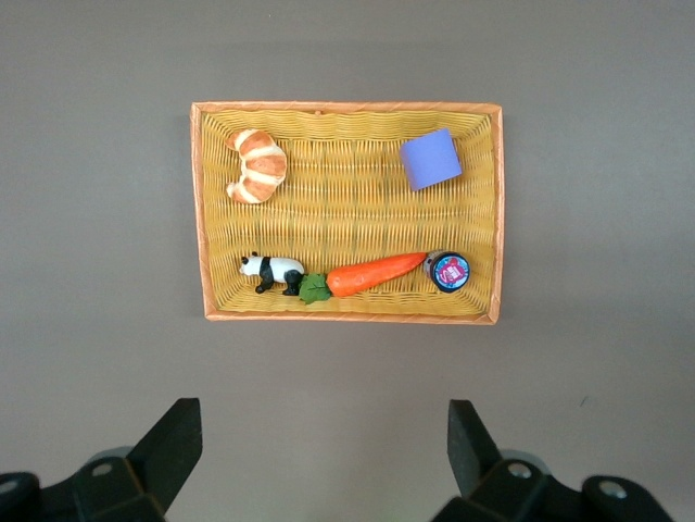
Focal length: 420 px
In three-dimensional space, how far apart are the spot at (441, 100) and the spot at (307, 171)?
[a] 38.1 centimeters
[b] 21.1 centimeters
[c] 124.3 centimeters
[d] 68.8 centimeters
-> b
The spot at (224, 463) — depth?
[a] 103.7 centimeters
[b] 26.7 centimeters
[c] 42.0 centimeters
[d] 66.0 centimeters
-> d
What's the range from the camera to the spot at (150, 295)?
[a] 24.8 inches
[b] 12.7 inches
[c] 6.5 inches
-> a
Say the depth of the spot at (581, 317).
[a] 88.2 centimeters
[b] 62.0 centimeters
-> b
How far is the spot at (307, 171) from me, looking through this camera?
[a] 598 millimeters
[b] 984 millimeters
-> a
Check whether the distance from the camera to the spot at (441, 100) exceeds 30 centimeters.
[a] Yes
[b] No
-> a
